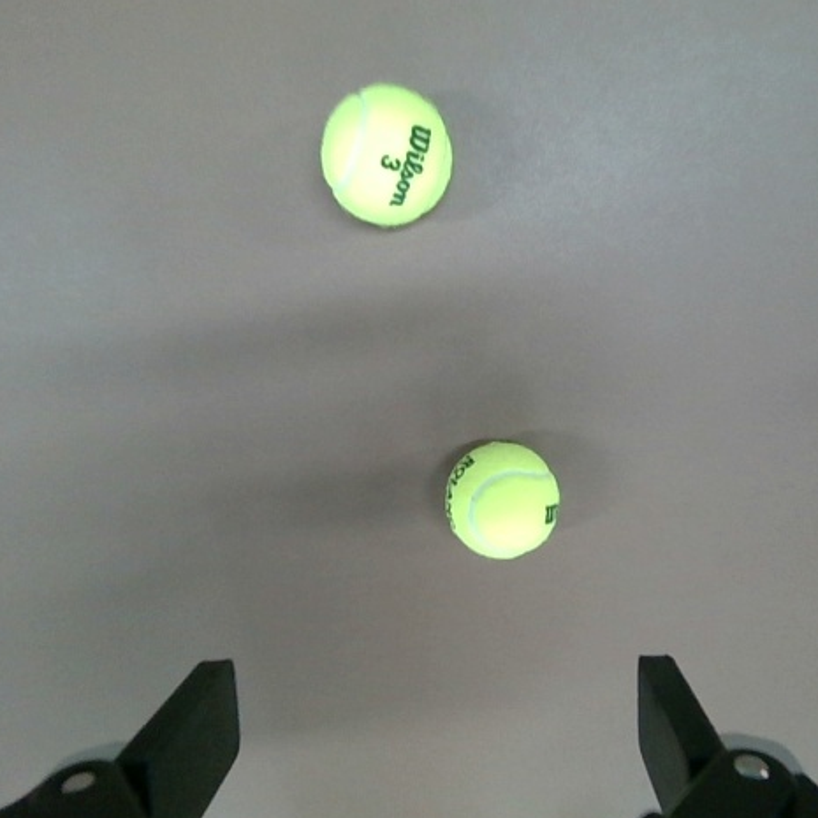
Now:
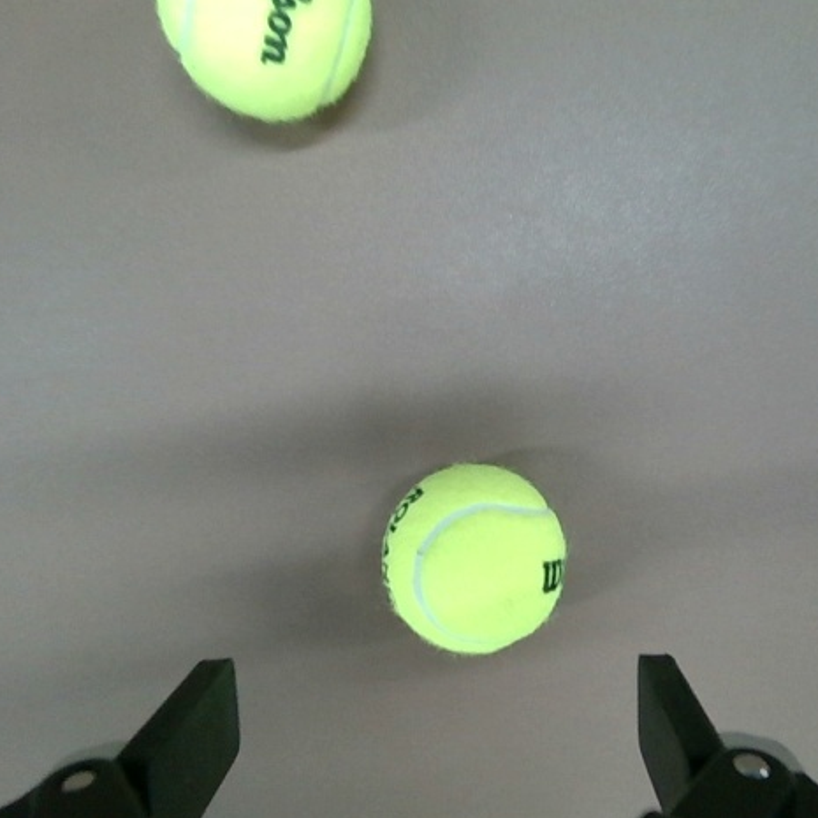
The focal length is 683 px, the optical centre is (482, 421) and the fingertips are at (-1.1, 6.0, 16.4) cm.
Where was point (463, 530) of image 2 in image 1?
[499, 486]
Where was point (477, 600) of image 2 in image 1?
[506, 527]
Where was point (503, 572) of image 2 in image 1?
[521, 512]
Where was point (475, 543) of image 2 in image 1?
[506, 494]
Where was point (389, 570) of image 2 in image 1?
[452, 508]
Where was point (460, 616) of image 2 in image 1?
[493, 537]
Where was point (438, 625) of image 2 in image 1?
[480, 541]
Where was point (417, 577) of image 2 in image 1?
[470, 514]
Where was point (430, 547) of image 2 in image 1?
[478, 496]
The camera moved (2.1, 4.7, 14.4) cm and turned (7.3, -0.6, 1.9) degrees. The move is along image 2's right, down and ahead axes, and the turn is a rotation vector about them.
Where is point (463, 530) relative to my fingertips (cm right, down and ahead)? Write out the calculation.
Same point in image 1: (499, 486)
Lens distortion: small
Corrected for the turn = (499, 486) rotated by (-7.3, 0.6, -1.9) degrees = (510, 575)
Parallax in x = 510 - 463 = 47 px
Pixels from centre = 510 - 482 = 28 px
Depth = (focal length * move right - pixels from centre * move ahead) / parallax = (683 * 2.1 - 28 * 14.4) / 47 = (1434.3 - 403.2) / 47 = 1031.1 / 47 = 21.9 cm
Right of the camera = (x - centre x) * depth / focal length = (463 - 482) * 21.9 / 683 = -0.6 cm
Down from the camera = (y - centre y) * depth / focal length = (530 - 421) * 21.9 / 683 = 3.5 cm
From the fingertips = (right, down, depth) - fingertips = (-0.6, 3.5, 21.9) - (-1.1, 6.0, 16.4) = (0.5, -2.5, 5.5) cm
Between the fingers? no
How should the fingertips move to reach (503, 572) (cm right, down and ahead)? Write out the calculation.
Same point in image 1: (521, 512)
Lens distortion: small, but the shift is too small to rely on once the turn is undone
Estimated depth ≈ 22.8 cm
Right of the camera = (x - centre x) * depth / focal length = (503 - 482) * 22.8 / 683 = 0.7 cm
Down from the camera = (y - centre y) * depth / focal length = (572 - 421) * 22.8 / 683 = 5.0 cm
From the fingertips = (right, down, depth) - fingertips = (0.7, 5.0, 22.8) - (-1.1, 6.0, 16.4) = (1.8, -1.0, 6.4) cm
Between the fingers? no
